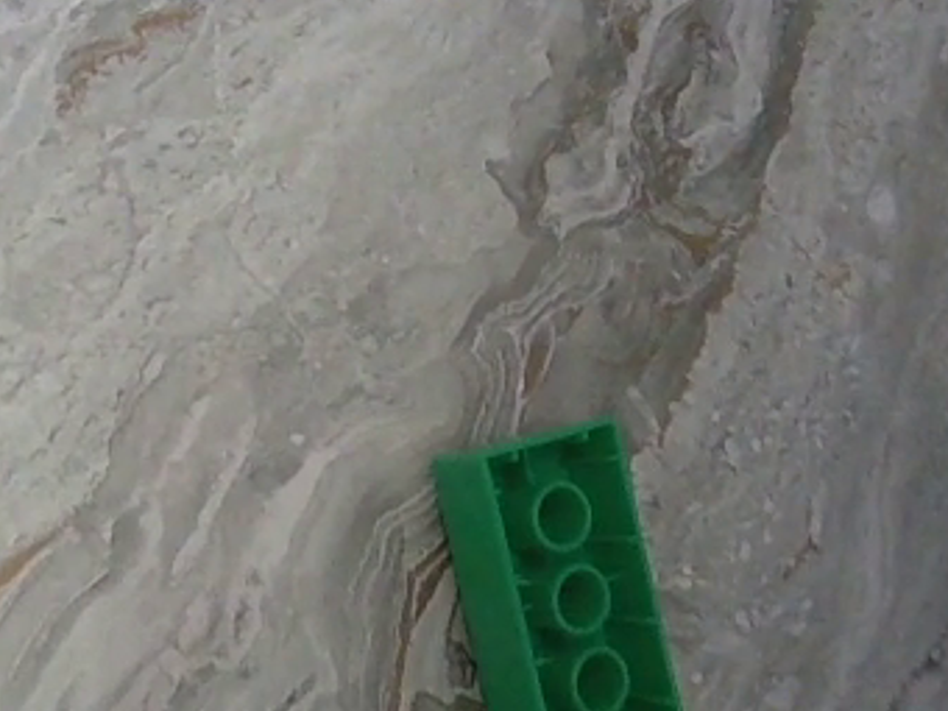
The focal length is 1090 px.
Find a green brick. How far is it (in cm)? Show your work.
Location: (559, 606)
Edge pixels: (468, 631), (653, 590)
Span in pixels = √((653 - 468)² + (631 - 590)²) = 189 px
Real span ≈ 3.7 cm
Depth = focal length · real span / span in pixels = 1090 · 3.7 / 189 = 21.3 cm
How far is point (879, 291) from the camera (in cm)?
27.4
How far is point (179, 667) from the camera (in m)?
0.195
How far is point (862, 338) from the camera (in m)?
0.270
